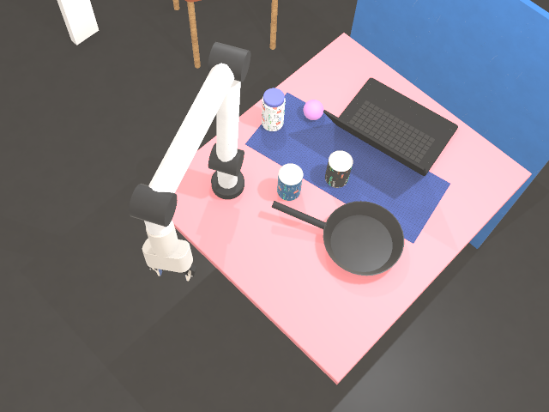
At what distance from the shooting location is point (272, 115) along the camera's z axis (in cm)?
203.7

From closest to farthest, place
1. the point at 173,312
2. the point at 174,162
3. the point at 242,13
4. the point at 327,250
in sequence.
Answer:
the point at 174,162
the point at 327,250
the point at 173,312
the point at 242,13

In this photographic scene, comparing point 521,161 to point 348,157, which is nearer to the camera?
point 348,157

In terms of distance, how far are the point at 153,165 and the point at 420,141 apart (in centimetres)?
125.8

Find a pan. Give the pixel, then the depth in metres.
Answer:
[358, 236], 1.962 metres

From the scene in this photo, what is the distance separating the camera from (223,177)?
1925mm

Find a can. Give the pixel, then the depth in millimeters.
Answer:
(289, 182), 1918 millimeters

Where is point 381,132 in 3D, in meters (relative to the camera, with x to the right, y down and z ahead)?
(0.348, -0.239, 2.122)

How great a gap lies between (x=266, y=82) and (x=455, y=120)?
115.9 centimetres

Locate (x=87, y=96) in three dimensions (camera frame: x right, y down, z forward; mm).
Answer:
(-868, -506, 3017)

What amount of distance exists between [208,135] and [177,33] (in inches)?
24.08

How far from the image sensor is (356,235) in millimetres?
1963

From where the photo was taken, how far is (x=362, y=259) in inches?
75.93

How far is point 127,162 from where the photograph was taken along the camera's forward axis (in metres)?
2.867

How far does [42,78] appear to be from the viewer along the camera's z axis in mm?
3055

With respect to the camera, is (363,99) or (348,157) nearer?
(348,157)

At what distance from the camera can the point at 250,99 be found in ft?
9.975

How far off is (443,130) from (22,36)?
213.1cm

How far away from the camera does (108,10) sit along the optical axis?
3254 millimetres
